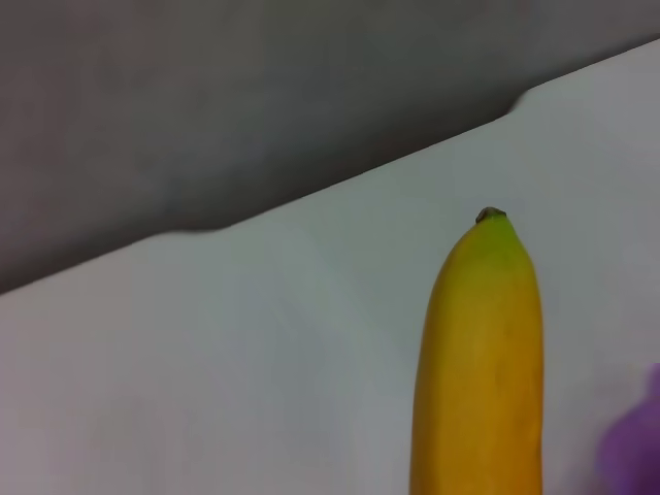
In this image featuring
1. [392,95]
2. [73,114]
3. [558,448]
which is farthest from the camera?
[392,95]

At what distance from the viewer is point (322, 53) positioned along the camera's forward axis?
22.18 inches

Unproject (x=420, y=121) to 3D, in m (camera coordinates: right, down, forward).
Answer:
(0.105, -0.140, 0.683)

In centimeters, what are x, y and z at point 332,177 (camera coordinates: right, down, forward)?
(1.0, -7.8, 67.8)

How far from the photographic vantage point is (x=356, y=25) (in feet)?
1.842

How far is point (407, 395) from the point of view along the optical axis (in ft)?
1.424

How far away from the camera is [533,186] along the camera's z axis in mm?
574

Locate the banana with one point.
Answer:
(481, 362)

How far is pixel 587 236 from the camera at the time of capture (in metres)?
0.524

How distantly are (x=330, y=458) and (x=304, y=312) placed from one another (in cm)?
12.4

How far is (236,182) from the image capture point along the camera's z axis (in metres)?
0.621

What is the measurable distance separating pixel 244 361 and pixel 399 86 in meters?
0.330

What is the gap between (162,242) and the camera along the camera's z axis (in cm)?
56.7

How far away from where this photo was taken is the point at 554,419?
414mm

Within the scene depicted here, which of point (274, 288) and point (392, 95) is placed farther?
point (392, 95)

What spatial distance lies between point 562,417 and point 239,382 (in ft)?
0.724

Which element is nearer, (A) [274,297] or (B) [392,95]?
(A) [274,297]

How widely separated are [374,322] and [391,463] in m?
0.115
